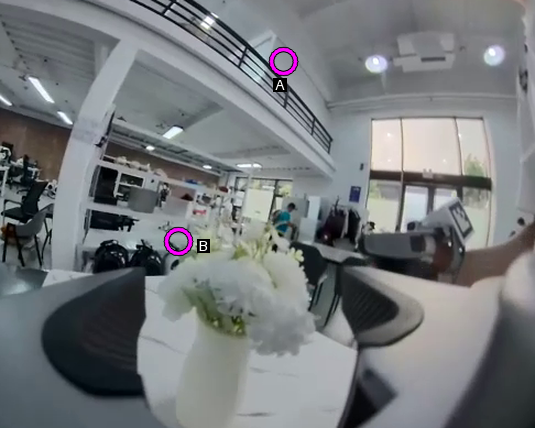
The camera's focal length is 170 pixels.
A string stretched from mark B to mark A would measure 14.0 ft.
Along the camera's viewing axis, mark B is 6.2 ft out.
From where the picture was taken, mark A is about 9.4 ft away.
